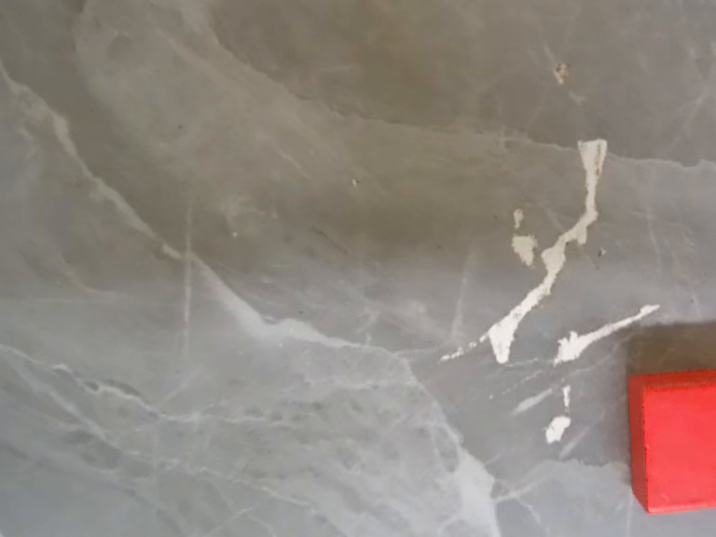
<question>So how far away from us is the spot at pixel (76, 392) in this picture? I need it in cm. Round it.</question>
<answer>17 cm</answer>
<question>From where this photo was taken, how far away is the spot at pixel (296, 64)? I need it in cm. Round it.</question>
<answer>17 cm</answer>
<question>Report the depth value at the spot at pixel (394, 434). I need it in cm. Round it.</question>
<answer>16 cm</answer>
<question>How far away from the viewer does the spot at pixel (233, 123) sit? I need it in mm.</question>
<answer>168 mm</answer>
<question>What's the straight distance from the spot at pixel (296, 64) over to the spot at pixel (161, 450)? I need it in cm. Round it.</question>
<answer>10 cm</answer>
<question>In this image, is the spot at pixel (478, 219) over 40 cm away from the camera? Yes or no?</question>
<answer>no</answer>
